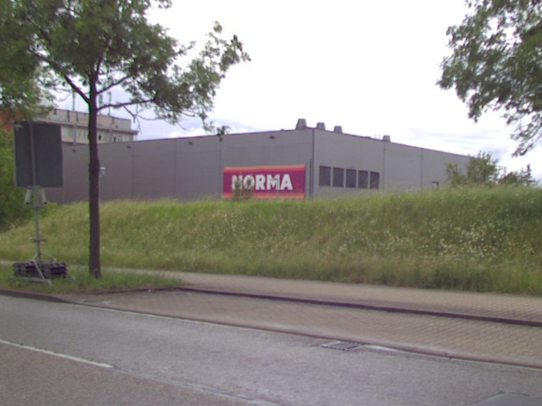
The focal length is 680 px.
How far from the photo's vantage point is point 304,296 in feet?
46.6

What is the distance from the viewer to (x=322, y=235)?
848 inches

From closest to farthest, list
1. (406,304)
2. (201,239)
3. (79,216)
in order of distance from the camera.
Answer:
(406,304)
(201,239)
(79,216)

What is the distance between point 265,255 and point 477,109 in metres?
7.61

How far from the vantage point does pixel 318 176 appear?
71398mm

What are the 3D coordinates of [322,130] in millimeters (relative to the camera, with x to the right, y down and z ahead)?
(6031, -8084, 77750)

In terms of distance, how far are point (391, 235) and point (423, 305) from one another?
24.3 ft

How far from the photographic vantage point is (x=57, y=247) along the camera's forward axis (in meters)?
29.6

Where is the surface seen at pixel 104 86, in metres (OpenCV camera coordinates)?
(-3.99, -2.71, 16.44)

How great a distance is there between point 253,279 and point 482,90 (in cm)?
796

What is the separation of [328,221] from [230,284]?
247 inches

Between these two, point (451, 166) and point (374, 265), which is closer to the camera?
point (374, 265)

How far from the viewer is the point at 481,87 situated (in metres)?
16.2

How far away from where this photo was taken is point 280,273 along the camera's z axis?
58.0 ft

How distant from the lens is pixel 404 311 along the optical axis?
1162cm

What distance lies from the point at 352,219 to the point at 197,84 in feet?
31.2

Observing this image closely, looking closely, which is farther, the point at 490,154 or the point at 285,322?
the point at 490,154

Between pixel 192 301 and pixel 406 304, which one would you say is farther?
pixel 192 301

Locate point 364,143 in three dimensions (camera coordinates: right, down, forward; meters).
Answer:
(10.99, -6.79, 78.29)

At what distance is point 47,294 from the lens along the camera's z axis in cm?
1540

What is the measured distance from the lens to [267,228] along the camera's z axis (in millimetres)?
23658

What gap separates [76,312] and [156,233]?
45.8 feet

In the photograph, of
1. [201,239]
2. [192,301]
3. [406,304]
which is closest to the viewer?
[406,304]
